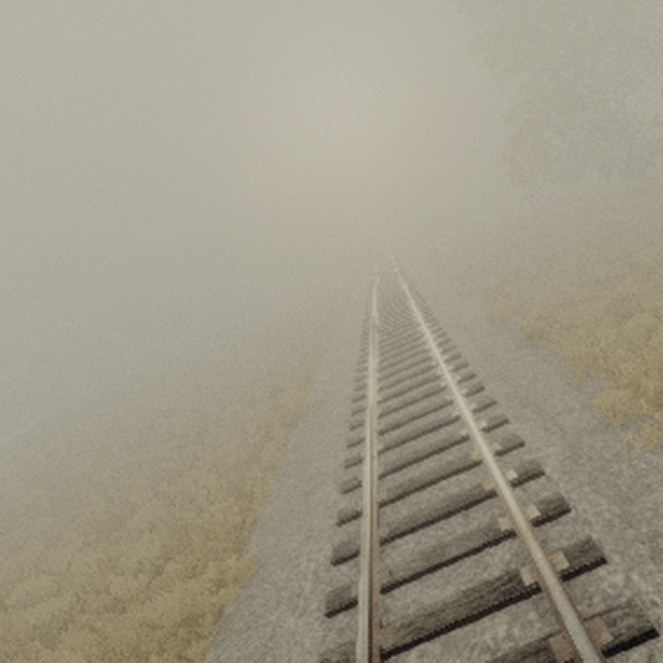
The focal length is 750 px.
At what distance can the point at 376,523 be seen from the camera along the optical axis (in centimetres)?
897

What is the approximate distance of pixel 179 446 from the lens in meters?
23.2

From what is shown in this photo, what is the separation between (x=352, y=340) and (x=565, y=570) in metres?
20.0

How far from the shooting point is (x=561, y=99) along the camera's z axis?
114 feet

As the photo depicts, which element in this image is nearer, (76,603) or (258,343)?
(76,603)

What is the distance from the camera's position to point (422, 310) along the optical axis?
25390 millimetres

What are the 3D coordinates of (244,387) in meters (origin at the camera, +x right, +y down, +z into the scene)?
(-3.08, 1.85, 28.67)

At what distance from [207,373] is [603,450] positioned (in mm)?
30609

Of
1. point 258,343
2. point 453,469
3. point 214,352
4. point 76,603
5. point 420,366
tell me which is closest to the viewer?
point 453,469

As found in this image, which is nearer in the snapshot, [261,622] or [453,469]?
[261,622]

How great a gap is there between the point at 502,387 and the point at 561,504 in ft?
16.6

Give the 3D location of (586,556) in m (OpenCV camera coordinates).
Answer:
(2.09, 1.77, 6.30)

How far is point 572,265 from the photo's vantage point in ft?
70.9

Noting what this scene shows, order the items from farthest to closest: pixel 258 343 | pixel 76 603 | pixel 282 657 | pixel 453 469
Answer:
pixel 258 343, pixel 76 603, pixel 453 469, pixel 282 657

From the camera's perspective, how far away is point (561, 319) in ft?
53.4

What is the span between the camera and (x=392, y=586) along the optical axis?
24.4 feet

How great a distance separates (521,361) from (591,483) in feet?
20.8

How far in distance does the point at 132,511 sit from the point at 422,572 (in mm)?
10854

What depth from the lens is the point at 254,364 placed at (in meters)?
32.9

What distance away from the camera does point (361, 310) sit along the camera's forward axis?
34.4 meters

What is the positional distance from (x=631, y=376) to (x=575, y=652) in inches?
253

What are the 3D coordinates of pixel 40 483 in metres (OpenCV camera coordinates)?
(-9.52, 4.77, 26.86)

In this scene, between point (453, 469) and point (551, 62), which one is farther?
point (551, 62)
